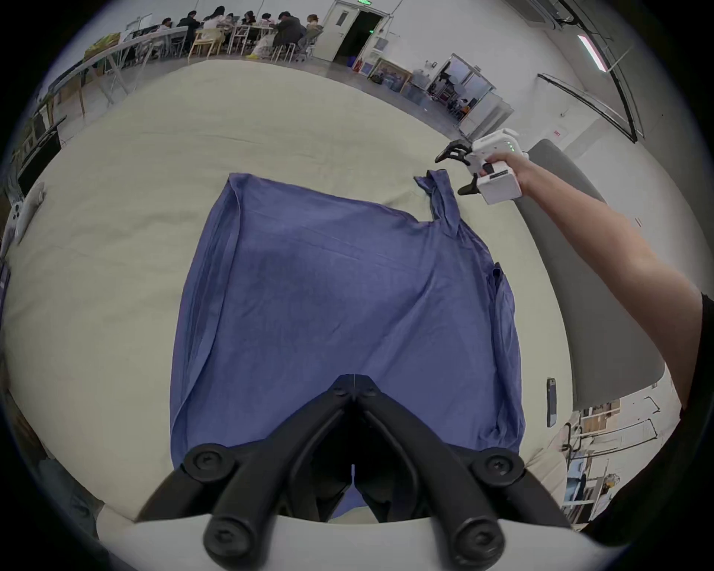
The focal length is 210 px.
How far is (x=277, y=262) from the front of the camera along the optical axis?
224mm

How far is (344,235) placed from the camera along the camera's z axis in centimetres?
28.2

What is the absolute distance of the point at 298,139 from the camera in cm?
34.4

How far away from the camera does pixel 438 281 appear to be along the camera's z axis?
328 millimetres

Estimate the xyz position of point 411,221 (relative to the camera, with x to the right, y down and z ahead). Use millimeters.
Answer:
(100, -118, 367)

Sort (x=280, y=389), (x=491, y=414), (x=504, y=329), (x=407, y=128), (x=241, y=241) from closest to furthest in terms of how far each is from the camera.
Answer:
(x=280, y=389)
(x=241, y=241)
(x=491, y=414)
(x=504, y=329)
(x=407, y=128)

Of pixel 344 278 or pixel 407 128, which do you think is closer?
pixel 344 278

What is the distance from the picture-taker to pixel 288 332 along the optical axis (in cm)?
19.7

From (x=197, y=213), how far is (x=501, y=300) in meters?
0.538

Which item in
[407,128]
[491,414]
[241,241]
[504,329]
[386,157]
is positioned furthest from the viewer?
[407,128]

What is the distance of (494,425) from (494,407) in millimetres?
33

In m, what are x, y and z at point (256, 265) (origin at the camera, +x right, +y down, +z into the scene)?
(-0.109, -0.022, 0.211)

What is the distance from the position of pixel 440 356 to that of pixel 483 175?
0.394m

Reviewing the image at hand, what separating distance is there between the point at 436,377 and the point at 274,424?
0.659 feet

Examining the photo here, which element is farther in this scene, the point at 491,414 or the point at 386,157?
the point at 386,157

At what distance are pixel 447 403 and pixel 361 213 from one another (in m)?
0.303

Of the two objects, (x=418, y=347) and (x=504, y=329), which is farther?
(x=504, y=329)

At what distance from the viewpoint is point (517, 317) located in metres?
0.424

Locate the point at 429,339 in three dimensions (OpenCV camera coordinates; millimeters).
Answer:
(98, 72, 270)

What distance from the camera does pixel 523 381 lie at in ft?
1.133

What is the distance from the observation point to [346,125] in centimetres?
45.5

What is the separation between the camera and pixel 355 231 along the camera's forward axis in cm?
29.5

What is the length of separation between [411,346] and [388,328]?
40mm
